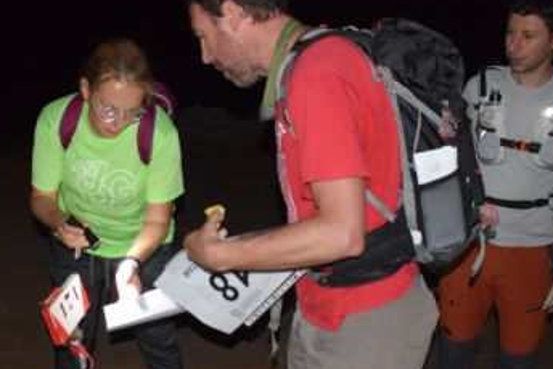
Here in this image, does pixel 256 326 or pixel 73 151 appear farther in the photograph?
pixel 256 326

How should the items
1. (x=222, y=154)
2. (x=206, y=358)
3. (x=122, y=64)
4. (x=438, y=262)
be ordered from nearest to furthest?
1. (x=438, y=262)
2. (x=122, y=64)
3. (x=206, y=358)
4. (x=222, y=154)

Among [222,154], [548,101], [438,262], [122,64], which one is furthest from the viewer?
[222,154]

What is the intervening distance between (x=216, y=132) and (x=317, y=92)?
8.94 meters

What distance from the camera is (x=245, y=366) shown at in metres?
5.34

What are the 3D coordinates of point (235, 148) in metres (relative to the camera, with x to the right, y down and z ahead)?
(-0.51, -0.44, 10.62)

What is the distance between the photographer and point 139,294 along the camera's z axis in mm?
3255

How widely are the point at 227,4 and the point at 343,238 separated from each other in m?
0.79

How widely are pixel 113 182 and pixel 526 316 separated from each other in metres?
2.03

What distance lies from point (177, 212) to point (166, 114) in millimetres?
4430

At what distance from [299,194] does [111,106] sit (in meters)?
1.09

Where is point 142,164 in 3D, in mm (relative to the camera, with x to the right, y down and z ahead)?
(-552, -82, 3523)

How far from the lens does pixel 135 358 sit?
529cm

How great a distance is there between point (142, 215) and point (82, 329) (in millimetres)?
591

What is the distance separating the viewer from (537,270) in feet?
13.2

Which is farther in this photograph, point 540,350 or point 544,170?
point 540,350

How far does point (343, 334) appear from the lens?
2.70 m

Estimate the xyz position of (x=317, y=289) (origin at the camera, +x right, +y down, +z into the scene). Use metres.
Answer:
(0.13, 0.34, 2.76)

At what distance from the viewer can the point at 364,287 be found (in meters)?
2.68

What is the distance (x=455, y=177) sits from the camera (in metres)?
2.60

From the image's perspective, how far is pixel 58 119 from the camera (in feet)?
11.4

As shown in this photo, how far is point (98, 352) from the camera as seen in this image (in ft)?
17.5
